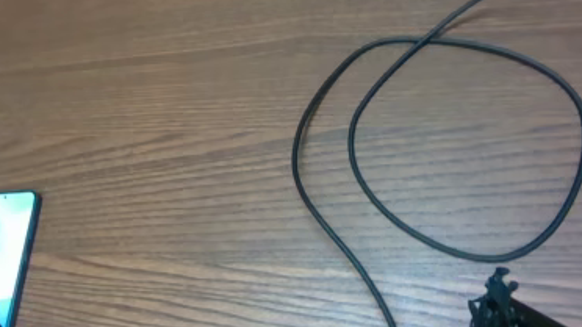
Operator: Depth of pixel [221, 146] from the viewer?
Robot: Approximately 46.0 centimetres.
Operator: For the log: distance between pixel [221, 146] and pixel [60, 310]?
Robot: Looks like 20.0 centimetres.
Operator: Pixel [58, 10] closer than pixel [484, 263]? (Y/N)
Robot: N
Operator: Is the separation between pixel [86, 102] and the camera under 29 centimetres? (Y/N)
Robot: N
Operator: If I'm looking through this camera, how far away is pixel [60, 310]?
Robot: About 42.5 centimetres from the camera.
Operator: What is the distance between the camera and pixel [510, 144]?
Robot: Pixel [510, 144] sits about 41.2 centimetres away.
Operator: I want to know how far pixel [58, 316] is from the camera.
Robot: Somewhere near 42.3 centimetres.
